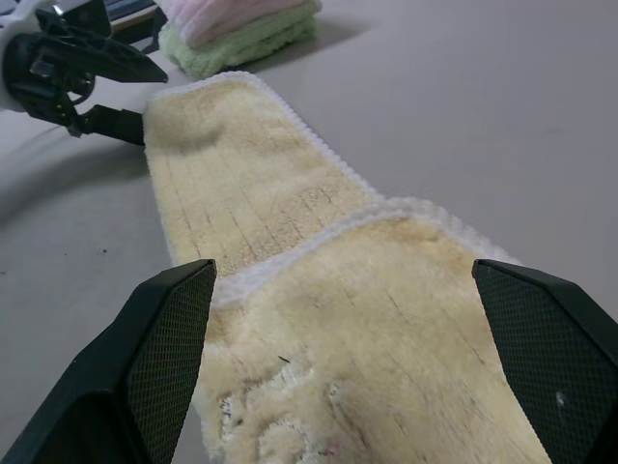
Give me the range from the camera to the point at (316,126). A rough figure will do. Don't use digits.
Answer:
Two hundred eighty-three millimetres.
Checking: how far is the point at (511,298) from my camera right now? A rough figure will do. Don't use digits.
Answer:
Eighty-five millimetres.
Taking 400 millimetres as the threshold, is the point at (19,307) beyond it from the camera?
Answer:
No.
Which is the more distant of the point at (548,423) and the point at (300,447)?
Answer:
The point at (300,447).
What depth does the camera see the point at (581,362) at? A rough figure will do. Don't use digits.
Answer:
Sixty-three millimetres.
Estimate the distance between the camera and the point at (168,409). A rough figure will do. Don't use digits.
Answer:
Seventy millimetres.
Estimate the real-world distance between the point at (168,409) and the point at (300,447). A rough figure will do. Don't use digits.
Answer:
Seventy-one millimetres.
